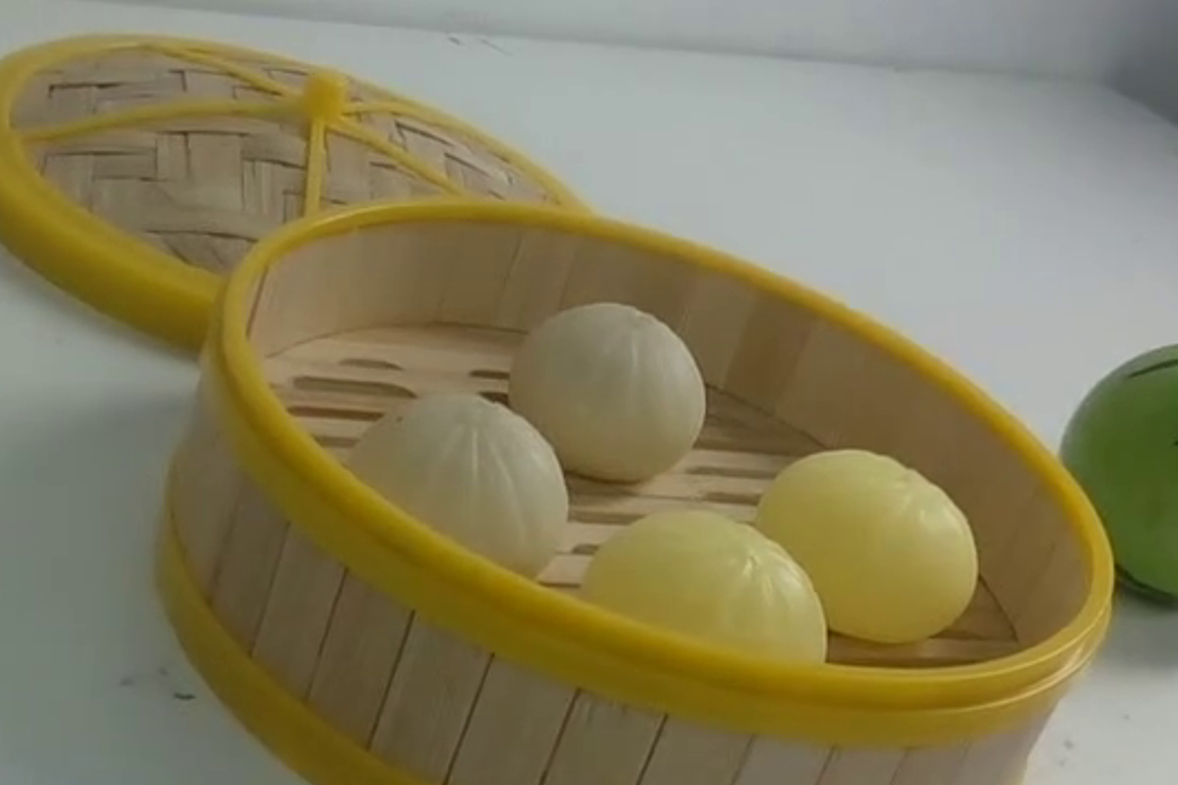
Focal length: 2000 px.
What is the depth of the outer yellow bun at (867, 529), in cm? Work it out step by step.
Physical size ≈ 5.3 cm
Edges: (812, 455), (941, 630)
Apparent size = √((941 − 812)² + (630 − 455)²) = 217 px
Depth = focal length × physical size / apparent size = 2000 × 5.3 / 217 = 48.8 cm
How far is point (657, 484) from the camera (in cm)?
54.0
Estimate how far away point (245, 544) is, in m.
0.44
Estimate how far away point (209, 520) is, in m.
0.45
